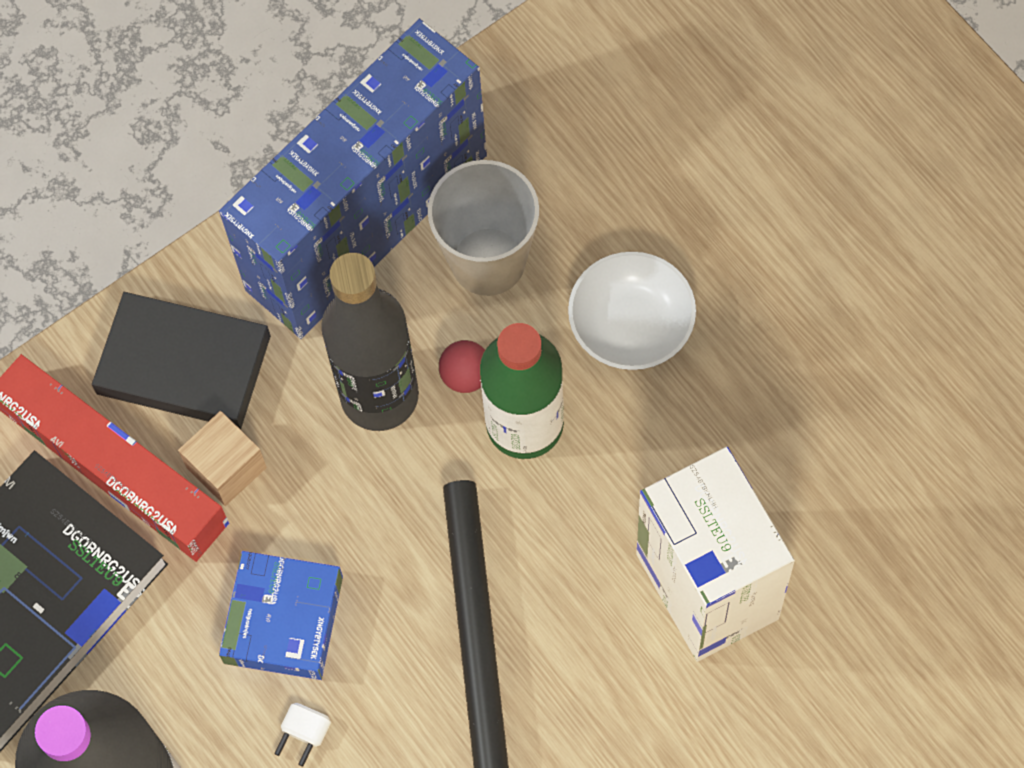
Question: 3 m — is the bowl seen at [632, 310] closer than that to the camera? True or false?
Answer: True

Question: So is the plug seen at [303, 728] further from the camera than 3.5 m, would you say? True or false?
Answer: False

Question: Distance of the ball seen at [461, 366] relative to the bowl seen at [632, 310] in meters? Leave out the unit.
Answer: 0.14

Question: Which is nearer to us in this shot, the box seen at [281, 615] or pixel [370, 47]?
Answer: box seen at [281, 615]

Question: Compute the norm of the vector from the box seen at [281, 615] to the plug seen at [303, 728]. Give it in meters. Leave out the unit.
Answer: 0.08

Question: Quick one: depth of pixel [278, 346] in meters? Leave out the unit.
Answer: 1.90

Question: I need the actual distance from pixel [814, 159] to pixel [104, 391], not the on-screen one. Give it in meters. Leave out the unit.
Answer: 0.57

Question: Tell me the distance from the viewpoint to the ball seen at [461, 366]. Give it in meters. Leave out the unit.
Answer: 1.85

